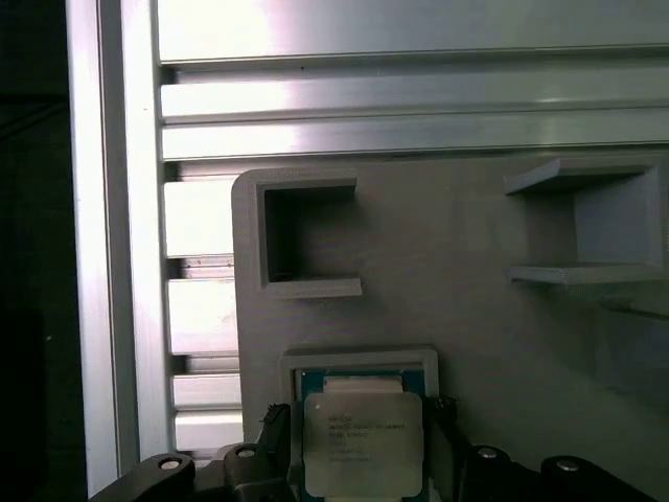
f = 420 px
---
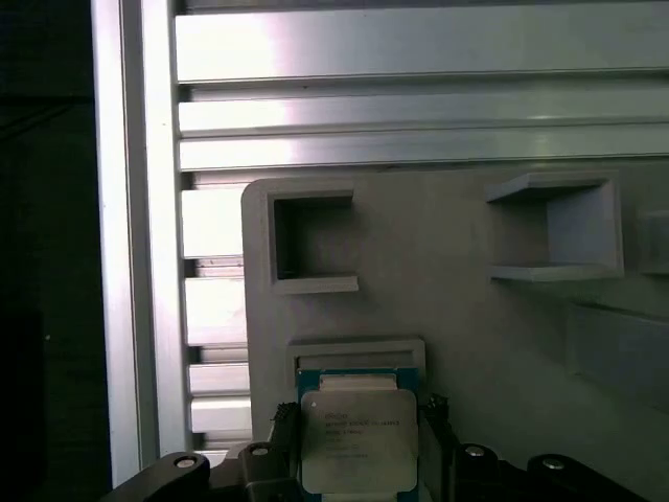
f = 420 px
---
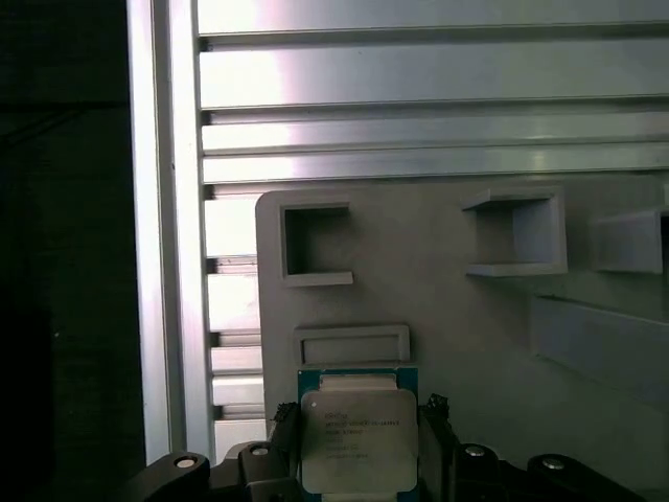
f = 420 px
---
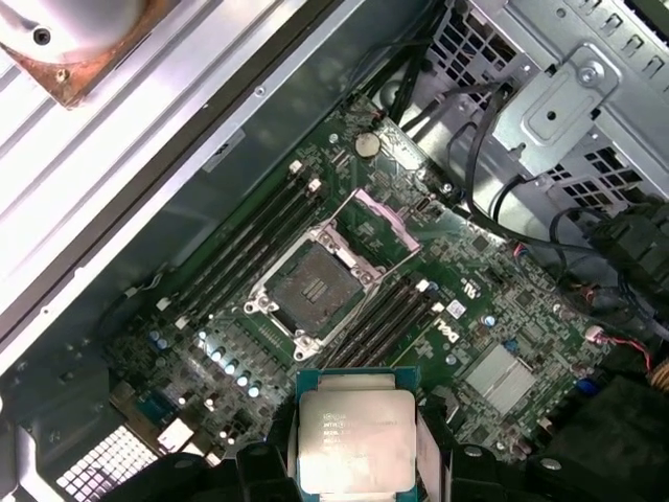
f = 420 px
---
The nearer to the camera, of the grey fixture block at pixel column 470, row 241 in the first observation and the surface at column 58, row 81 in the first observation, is the grey fixture block at pixel column 470, row 241 in the first observation.
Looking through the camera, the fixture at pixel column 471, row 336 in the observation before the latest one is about 21.8 cm away.
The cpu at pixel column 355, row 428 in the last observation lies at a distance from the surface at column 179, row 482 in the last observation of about 7.2 cm.
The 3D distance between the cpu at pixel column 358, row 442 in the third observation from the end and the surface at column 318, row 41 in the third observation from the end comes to 17.1 cm.
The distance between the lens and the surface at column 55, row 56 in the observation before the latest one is 105.2 cm.
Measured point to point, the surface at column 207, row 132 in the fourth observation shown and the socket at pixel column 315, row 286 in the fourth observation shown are 17.6 cm apart.
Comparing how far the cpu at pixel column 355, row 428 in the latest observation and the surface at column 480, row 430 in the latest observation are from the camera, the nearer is the cpu at pixel column 355, row 428 in the latest observation.
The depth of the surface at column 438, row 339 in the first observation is 16.3 cm.
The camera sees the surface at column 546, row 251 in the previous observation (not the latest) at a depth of 18.6 cm.
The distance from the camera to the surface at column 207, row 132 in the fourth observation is 18.5 cm.
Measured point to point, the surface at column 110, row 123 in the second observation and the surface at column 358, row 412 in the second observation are 16.5 cm apart.
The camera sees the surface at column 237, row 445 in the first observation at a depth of 11.8 cm.
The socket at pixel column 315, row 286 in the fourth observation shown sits 33.6 cm from the camera.
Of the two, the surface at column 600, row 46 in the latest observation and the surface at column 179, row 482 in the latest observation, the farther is the surface at column 600, row 46 in the latest observation.
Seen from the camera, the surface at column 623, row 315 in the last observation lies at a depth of 33.7 cm.
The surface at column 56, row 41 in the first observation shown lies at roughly 100.4 cm from the camera.
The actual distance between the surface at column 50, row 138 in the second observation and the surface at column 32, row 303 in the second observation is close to 41.6 cm.
